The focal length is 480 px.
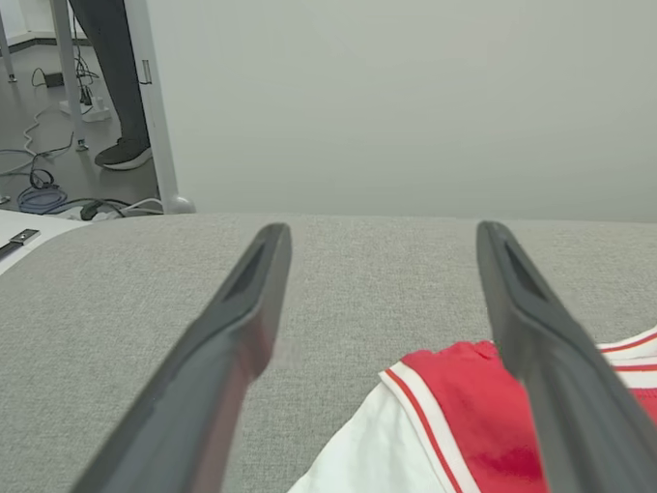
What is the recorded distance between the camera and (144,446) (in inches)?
2.47

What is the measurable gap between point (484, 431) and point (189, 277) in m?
0.253

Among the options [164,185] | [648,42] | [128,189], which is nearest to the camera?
[648,42]

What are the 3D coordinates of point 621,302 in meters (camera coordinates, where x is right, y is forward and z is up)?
(0.226, 0.350, -0.043)

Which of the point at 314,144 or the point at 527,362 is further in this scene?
the point at 314,144

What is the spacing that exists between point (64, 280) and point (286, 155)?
0.371m

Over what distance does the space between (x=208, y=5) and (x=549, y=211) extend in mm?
570

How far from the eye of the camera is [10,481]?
0.256 meters

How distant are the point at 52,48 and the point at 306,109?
270.8 centimetres

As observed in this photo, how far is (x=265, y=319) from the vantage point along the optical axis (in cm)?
8.5

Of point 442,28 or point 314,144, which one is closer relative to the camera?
point 442,28

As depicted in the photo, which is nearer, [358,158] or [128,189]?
[358,158]

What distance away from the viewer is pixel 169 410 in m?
0.067

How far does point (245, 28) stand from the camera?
1.968ft

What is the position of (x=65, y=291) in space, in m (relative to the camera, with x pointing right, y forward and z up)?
(-0.210, 0.393, -0.035)

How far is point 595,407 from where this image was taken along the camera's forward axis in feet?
0.208

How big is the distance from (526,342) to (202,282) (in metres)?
0.337

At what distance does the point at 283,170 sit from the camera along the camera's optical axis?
71.4 cm

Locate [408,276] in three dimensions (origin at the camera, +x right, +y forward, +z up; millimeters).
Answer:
(65, 381, -24)

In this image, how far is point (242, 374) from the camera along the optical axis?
0.079m

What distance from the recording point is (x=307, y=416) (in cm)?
27.9

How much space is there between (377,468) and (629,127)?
2.032 ft

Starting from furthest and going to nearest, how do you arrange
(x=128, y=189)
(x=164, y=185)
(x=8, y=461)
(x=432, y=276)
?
(x=128, y=189) → (x=164, y=185) → (x=432, y=276) → (x=8, y=461)
